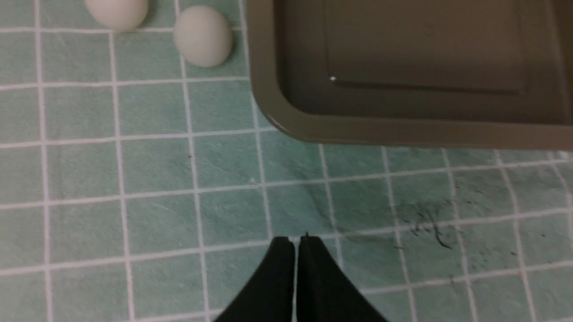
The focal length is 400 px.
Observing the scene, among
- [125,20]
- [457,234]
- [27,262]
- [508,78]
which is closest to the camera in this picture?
[27,262]

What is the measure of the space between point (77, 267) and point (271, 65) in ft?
0.584

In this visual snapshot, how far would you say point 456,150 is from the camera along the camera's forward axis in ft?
1.042

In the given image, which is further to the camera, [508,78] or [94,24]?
[508,78]

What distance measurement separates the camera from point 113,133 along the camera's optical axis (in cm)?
27.8

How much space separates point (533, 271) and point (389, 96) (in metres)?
0.174

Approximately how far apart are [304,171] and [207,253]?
9.0cm

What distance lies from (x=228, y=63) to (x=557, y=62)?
28.1 cm

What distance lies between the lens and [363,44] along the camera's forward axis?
1.051 ft

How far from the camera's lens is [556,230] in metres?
0.321

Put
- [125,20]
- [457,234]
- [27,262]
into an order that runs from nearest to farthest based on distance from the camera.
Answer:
[27,262]
[125,20]
[457,234]

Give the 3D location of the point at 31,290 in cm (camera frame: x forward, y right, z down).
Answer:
(25.1, -15.9, 7.7)

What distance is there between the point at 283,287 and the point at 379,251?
8.73 inches

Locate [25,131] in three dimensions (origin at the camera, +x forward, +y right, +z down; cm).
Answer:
(26.8, -17.4, -2.3)

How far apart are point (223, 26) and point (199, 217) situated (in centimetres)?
13.1

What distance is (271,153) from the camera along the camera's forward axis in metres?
0.293

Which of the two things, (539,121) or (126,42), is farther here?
(539,121)

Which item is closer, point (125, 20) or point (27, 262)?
point (27, 262)

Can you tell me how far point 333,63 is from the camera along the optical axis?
0.313 m

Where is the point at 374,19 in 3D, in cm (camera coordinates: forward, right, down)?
(32.6, 6.9, -11.8)

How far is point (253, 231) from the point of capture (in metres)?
0.281

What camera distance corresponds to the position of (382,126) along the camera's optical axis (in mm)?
216

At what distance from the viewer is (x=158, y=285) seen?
0.869ft
